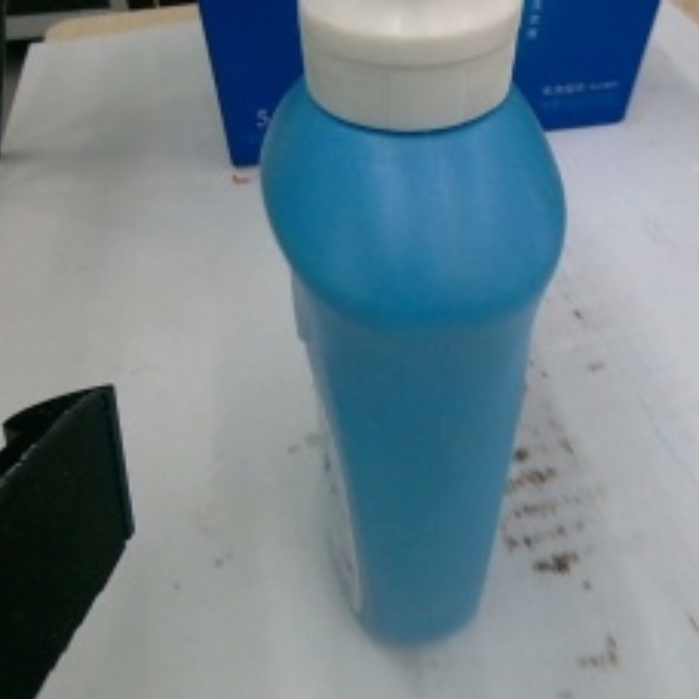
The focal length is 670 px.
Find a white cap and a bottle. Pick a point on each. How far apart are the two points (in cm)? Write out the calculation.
White cap: pixel (409, 59), depth ~ 9.1 cm
Bottle: pixel (412, 197), depth ~ 9.9 cm
Difference in the image plane ~ 1.7 cm
Depth difference = 9.9 - 9.1 = 0.8 cm
Total distance = sqrt(difference in the image plane**2 + depth difference**2) = sqrt(1.7**2 + 0.8**2) = 1.9 cm
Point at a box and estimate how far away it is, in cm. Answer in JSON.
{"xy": [584, 38], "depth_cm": 36.9}
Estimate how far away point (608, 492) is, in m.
0.25
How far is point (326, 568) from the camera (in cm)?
23.8
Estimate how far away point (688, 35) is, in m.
0.49
